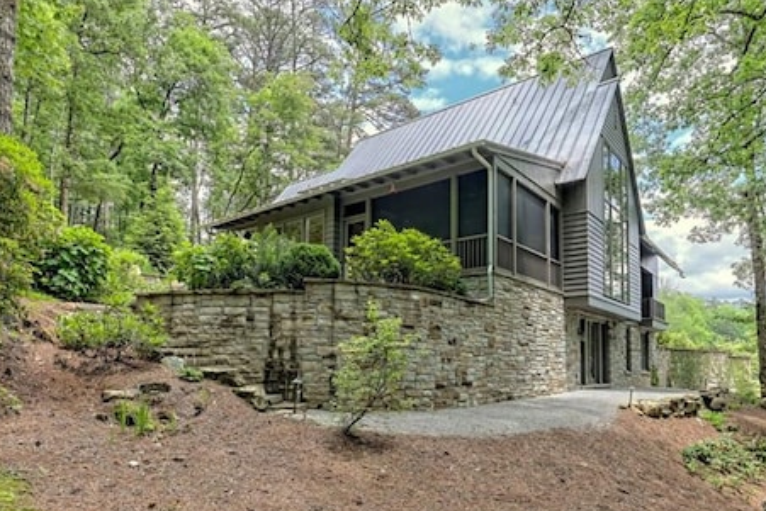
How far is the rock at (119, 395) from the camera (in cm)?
492.2
